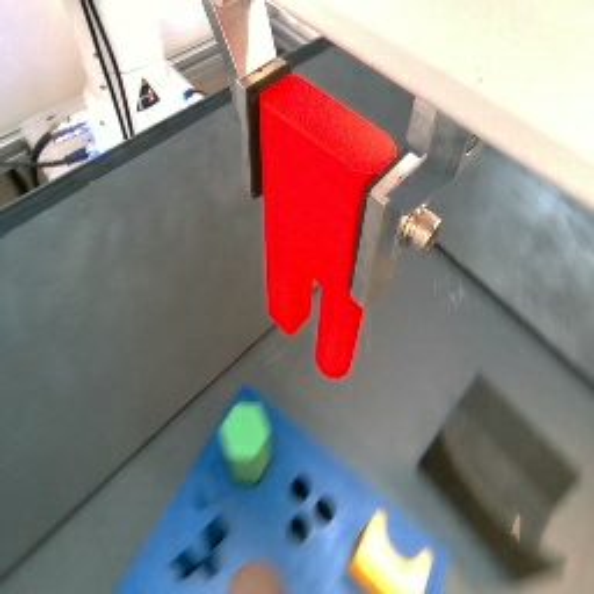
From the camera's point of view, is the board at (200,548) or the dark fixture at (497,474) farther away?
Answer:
The dark fixture is further away.
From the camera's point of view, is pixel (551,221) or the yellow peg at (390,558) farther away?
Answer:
Pixel (551,221) is further away.
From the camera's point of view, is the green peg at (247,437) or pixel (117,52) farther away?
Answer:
Pixel (117,52) is further away.
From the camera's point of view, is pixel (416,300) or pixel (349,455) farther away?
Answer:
Pixel (416,300) is further away.
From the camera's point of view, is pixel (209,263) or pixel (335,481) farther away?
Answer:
Pixel (209,263) is further away.
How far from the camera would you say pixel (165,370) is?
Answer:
About 40.6 centimetres from the camera.
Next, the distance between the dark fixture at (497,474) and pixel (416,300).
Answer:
Around 18.8 centimetres, point to point.
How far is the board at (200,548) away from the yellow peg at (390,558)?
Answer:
It comes to 16.4 centimetres.
